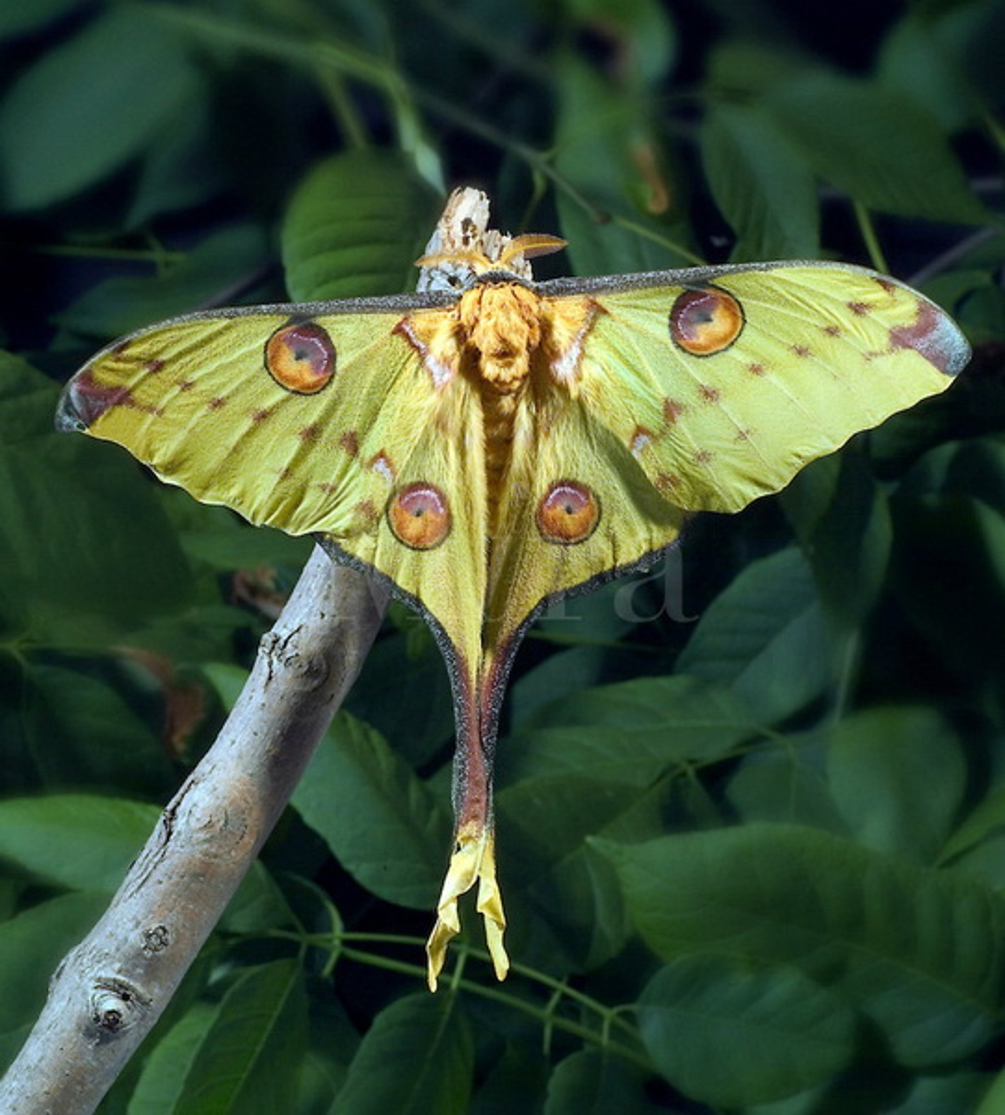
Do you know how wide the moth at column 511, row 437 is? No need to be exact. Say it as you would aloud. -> Eighteen centimetres
